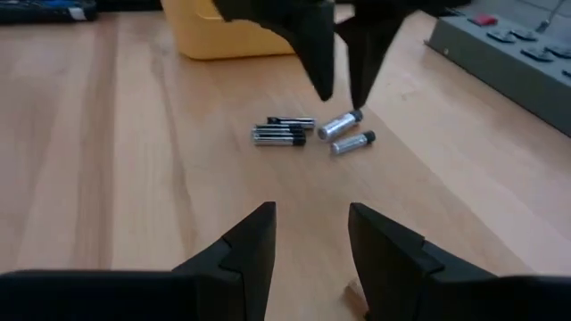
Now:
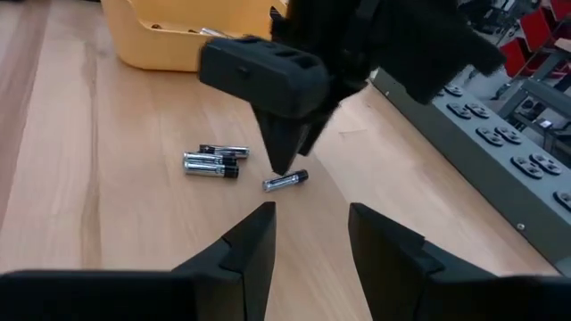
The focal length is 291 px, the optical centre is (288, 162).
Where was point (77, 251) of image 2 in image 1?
[174, 217]
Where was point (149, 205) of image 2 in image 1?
[228, 175]
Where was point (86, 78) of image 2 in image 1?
[155, 75]
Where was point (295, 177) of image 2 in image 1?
[363, 139]
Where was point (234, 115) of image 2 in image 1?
[293, 90]
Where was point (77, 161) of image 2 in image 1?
[160, 144]
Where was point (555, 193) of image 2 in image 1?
out of view
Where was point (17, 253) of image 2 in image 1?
[128, 220]
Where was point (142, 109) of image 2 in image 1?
[207, 94]
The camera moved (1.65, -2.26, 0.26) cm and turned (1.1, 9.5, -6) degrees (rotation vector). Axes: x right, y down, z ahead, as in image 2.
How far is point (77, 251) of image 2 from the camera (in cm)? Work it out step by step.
Same point in image 1: (174, 217)
Lens distortion: small
Without the rotation = (174, 217) rotated by (-1.1, -9.5, 6) degrees = (107, 212)
Parallax in y = 212 - 251 = -39 px
Pixels from centre = 212 - 162 = 50 px
Depth = (focal length * move down - pixels from centre * move ahead) / parallax = (291 * (-2.26) - 50 * 0.26) / (-39) = (-657.66 - 13) / (-39) = -670.66 / (-39) = 17.2 cm
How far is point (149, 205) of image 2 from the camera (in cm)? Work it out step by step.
Same point in image 1: (228, 175)
Lens distortion: small
Without the rotation = (228, 175) rotated by (-1.1, -9.5, 6) degrees = (174, 172)
Parallax in y = 172 - 205 = -33 px
Pixels from centre = 172 - 162 = 10 px
Depth = (focal length * move down - pixels from centre * move ahead) / parallax = (291 * (-2.26) - 10 * 0.26) / (-33) = (-657.66 - 2.6) / (-33) = -660.26 / (-33) = 20.0 cm
